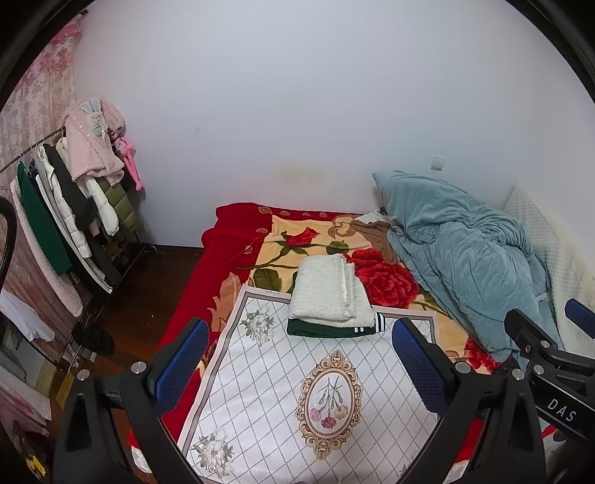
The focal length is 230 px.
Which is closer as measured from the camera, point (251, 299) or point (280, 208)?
point (251, 299)

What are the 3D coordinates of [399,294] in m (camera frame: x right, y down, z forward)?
(0.456, 0.213, 0.975)

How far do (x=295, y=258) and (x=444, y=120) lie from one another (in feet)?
3.92

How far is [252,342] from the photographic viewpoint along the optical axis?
78.8cm

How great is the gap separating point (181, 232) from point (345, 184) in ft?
4.38

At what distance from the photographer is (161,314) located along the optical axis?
1.36 meters

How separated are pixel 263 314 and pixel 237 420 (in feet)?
1.44

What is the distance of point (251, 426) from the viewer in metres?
0.54

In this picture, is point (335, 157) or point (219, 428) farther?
point (335, 157)

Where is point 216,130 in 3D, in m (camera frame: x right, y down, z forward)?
(-0.499, -0.701, 1.175)

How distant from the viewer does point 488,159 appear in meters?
1.08

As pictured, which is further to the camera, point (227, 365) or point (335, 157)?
point (335, 157)

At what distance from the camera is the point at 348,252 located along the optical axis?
1213mm

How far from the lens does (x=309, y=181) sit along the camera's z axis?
4.450 ft

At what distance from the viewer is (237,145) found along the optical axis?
1233 millimetres

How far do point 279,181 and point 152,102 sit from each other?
3.422ft

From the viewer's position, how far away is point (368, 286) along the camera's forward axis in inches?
39.94

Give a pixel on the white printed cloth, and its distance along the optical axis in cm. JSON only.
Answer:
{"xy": [297, 390], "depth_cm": 64.3}
